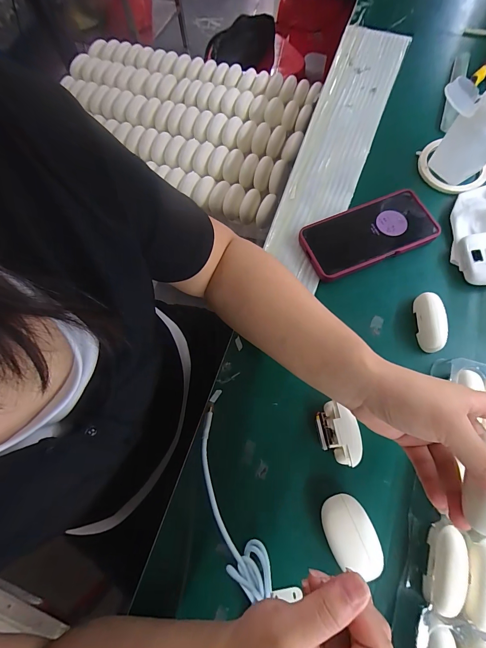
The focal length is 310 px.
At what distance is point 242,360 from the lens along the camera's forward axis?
361mm

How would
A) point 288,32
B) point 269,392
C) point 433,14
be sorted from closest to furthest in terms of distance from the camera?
point 269,392, point 433,14, point 288,32

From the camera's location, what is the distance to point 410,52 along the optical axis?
0.516m

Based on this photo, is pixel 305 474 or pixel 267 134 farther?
pixel 267 134

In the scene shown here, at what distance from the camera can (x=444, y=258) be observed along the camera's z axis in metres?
0.396

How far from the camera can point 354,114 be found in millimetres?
467

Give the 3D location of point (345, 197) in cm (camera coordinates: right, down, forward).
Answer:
(13.9, -17.2, 41.8)

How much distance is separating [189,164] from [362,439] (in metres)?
0.549

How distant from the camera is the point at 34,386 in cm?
21.7

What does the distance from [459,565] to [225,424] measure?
241 mm

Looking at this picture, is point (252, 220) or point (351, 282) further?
point (252, 220)

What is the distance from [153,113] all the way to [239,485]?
2.357 feet

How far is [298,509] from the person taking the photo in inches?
12.07

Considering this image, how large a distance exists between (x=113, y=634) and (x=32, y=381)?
0.721 ft

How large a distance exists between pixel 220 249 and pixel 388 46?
50.2 cm

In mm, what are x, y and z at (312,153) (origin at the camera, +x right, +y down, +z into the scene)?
(100, -246, 446)

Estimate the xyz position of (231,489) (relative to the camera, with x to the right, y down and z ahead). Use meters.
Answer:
(-0.012, 0.168, 0.313)

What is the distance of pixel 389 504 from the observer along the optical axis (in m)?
0.309

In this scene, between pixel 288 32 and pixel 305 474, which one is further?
pixel 288 32

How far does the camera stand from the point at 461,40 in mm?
521

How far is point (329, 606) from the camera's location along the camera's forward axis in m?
0.176

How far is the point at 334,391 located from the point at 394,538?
170mm

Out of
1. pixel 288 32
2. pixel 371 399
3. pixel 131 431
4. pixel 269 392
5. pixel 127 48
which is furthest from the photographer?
pixel 288 32
